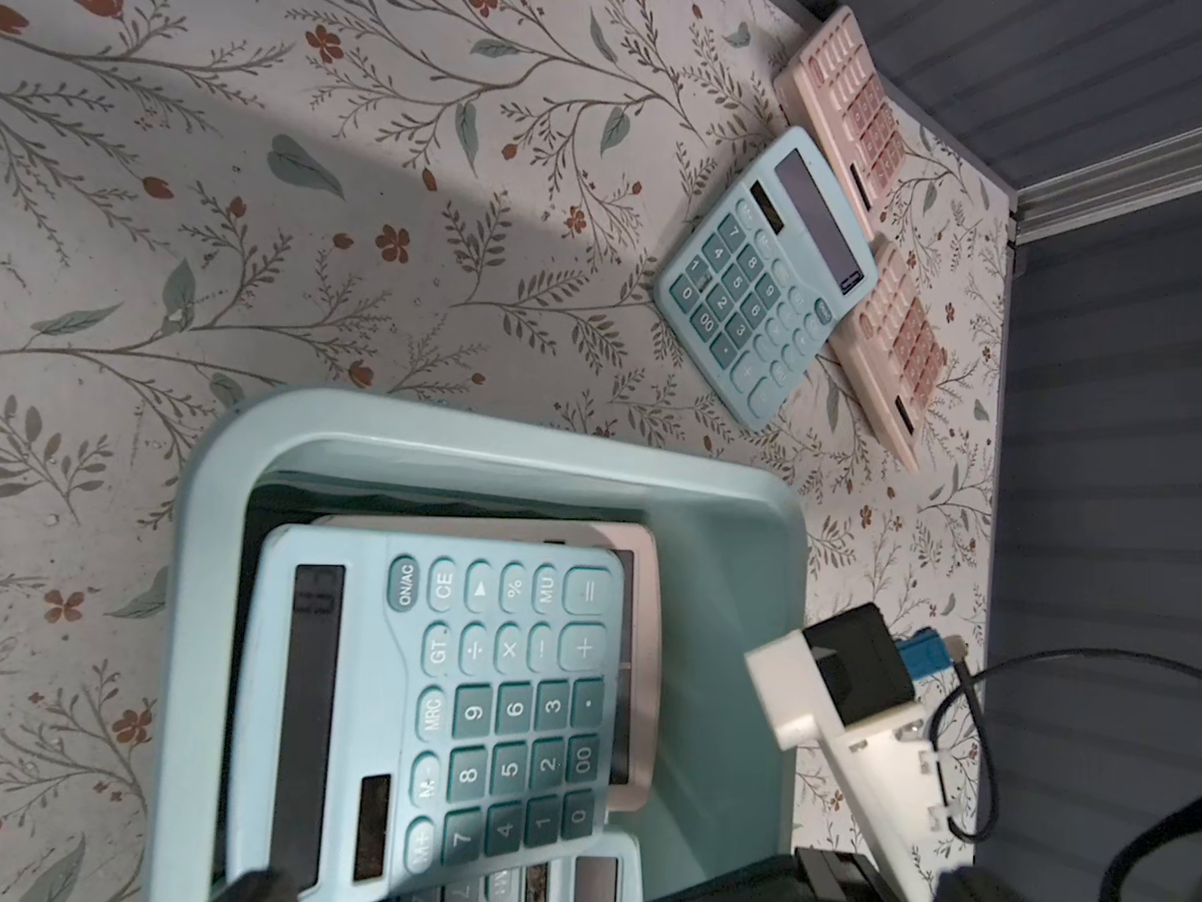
[request] How wide must the gripper open to fit around the blue calculator near (769, 276)?
(A) 15.1 centimetres
(B) 8.1 centimetres
[reply] A
[request] How far back from the lens is the blue calculator near (769, 276)?
(A) 43.1 centimetres
(B) 27.2 centimetres
[reply] A
